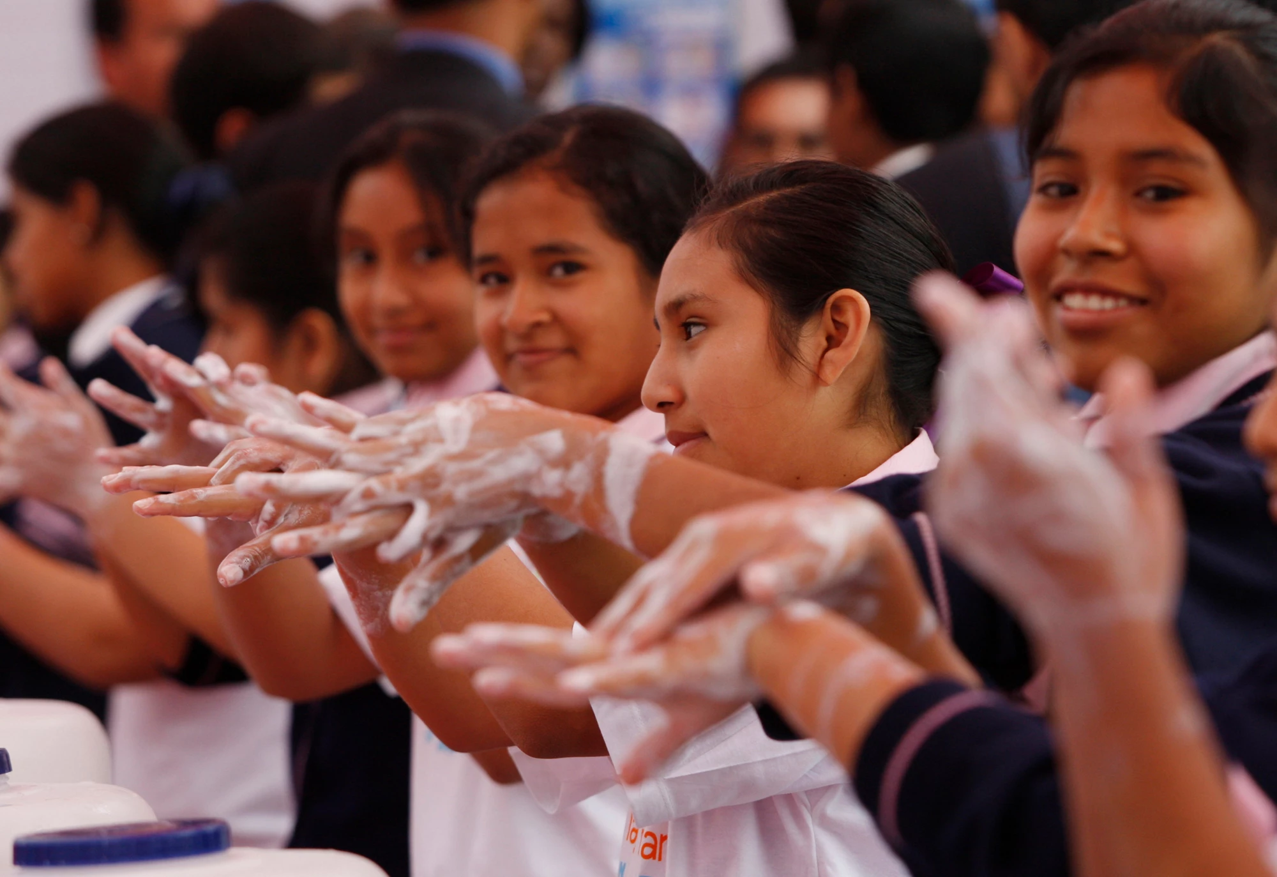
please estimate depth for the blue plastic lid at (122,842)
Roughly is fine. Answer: The blue plastic lid at (122,842) has a depth from the camera of 1.6 m.
